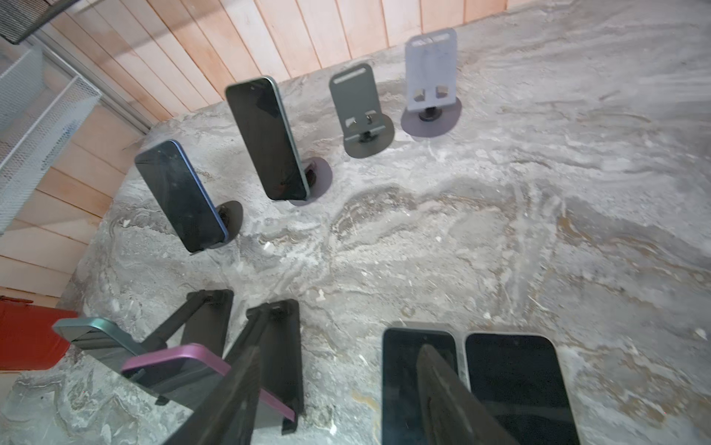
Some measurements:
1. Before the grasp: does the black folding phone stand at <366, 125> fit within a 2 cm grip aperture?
No
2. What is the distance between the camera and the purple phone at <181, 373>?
Maybe 18.1 cm.
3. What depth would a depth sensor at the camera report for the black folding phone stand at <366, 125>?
Close to 34.5 cm.
